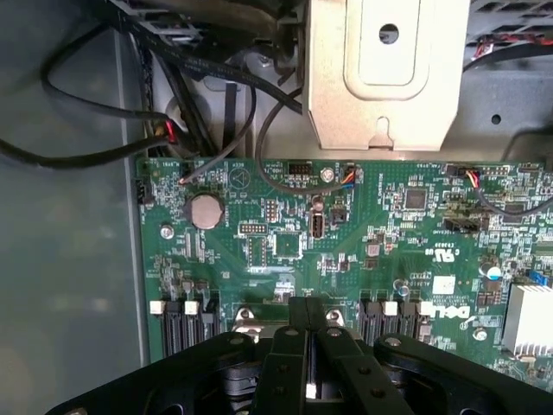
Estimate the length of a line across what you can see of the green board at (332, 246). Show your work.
True size ≈ 23.6 cm
Edge pixels: (141, 211), (528, 282)
Size in the image = √((528 - 141)² + (282 - 211)²) = 393 px
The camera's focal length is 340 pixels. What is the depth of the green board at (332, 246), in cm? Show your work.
Depth = focal length · true size / size in the image = 340 · 23.6 / 393 = 20.4 cm
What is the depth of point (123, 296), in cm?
18.9
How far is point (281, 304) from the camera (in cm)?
21.1
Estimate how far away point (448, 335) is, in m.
0.213
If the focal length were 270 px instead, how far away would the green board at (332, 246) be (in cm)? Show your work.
Depth = focal length · true size / size in the image = 270 · 23.6 / 393 = 16.2 cm
